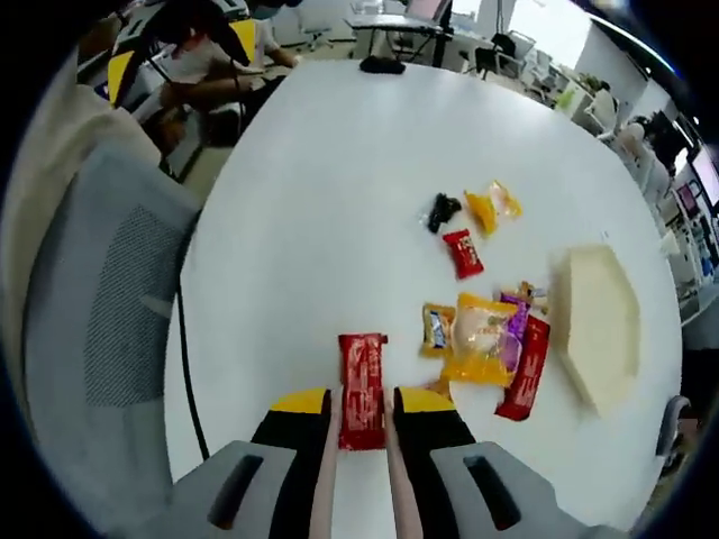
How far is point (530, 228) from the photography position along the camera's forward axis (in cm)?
22.6

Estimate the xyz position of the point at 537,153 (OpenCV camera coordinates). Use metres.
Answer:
(0.303, -0.219, 0.290)

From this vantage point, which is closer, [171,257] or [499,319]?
[499,319]

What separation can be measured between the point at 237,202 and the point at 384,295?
0.186 metres

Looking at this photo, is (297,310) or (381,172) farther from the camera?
(381,172)

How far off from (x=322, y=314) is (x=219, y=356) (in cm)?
10.0

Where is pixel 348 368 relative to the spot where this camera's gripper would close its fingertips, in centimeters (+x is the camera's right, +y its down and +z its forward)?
(-2.2, 0.8, 3.1)

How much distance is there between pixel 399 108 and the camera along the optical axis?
30.0cm

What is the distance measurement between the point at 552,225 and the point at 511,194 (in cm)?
7.0

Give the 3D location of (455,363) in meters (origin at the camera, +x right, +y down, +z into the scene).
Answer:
(0.071, 0.066, 0.166)

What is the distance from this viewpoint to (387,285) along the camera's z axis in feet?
0.643

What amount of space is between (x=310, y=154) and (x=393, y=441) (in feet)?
0.936

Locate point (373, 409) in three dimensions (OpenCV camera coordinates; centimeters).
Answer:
(0.6, 8.7, 14.1)

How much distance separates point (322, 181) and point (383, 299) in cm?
14.1

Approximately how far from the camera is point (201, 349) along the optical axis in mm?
169

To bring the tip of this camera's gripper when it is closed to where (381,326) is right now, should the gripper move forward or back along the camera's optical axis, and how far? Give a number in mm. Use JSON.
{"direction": "forward", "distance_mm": 56}

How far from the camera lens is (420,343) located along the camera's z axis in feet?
0.590

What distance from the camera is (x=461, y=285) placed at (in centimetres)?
19.8

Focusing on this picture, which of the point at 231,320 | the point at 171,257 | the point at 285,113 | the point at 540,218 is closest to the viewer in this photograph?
the point at 231,320

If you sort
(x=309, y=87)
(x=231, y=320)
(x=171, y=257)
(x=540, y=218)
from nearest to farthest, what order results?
(x=231, y=320), (x=171, y=257), (x=540, y=218), (x=309, y=87)

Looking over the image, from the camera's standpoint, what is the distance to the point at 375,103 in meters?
0.304

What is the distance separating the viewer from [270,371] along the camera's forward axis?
168 millimetres

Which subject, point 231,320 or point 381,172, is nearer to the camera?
point 231,320

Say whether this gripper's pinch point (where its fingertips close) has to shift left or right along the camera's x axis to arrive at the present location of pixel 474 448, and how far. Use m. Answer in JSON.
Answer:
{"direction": "right", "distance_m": 0.022}

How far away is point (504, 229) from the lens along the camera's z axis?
22.2 cm

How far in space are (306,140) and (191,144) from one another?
1.731m

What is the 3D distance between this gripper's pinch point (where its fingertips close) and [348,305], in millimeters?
74
